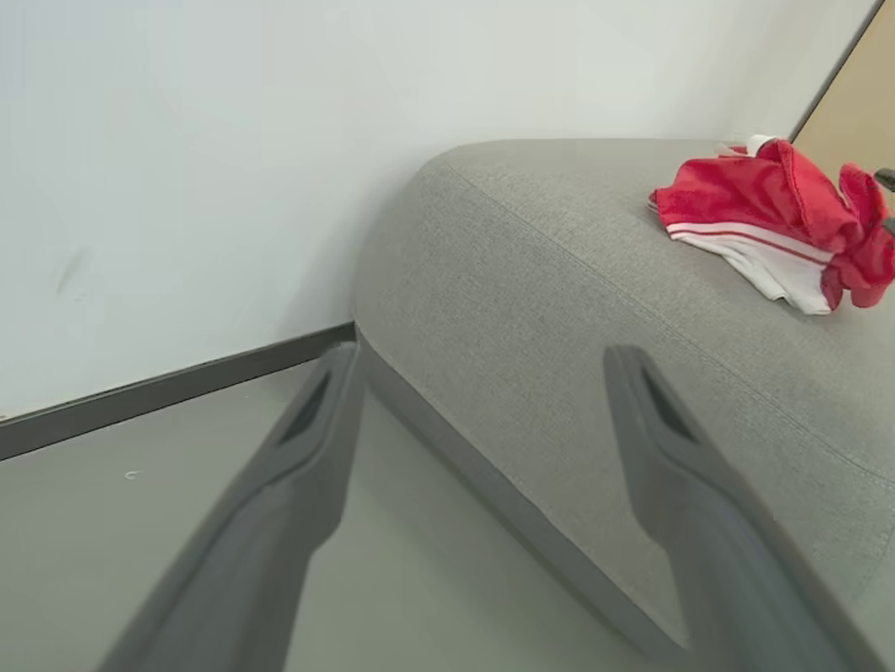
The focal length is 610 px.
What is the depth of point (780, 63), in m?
1.357
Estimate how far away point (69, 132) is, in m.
0.408
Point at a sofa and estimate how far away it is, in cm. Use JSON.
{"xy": [564, 278], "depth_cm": 51.7}
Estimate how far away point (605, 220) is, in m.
0.543
